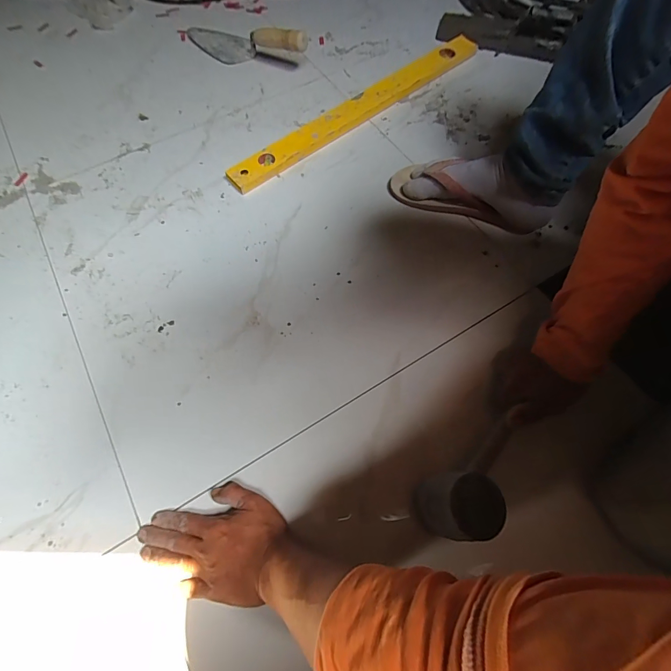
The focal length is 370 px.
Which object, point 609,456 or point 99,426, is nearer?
point 609,456

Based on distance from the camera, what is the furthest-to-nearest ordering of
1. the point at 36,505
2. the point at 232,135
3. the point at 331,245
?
the point at 232,135 → the point at 331,245 → the point at 36,505

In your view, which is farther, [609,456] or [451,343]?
[451,343]

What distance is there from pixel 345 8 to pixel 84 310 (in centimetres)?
101.8

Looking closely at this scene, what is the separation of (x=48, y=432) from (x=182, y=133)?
56.3 cm

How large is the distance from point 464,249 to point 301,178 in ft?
1.004

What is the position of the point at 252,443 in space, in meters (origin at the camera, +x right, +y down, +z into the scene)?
(-0.101, 0.131, 0.454)

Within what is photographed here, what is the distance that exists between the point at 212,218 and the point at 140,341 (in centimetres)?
23.3

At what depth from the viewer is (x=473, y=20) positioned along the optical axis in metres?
0.827

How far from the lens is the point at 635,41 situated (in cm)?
37.2

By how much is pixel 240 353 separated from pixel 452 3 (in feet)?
3.405

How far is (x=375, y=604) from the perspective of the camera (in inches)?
8.34

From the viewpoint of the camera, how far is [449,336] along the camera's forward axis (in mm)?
513

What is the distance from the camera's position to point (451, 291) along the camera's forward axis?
0.544 metres

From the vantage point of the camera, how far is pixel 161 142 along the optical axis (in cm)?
69.3

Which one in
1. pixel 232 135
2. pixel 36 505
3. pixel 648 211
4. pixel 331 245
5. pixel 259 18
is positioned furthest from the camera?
pixel 259 18

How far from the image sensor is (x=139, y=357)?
0.511 meters

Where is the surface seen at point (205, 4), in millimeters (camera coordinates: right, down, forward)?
(-333, -850, 932)

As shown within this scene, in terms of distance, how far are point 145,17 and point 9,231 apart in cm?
69.9

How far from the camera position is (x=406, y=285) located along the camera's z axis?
548 millimetres

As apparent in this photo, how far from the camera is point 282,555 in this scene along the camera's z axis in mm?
344

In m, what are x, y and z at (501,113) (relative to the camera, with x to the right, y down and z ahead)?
(0.323, -0.432, 0.713)

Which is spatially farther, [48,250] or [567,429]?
[48,250]
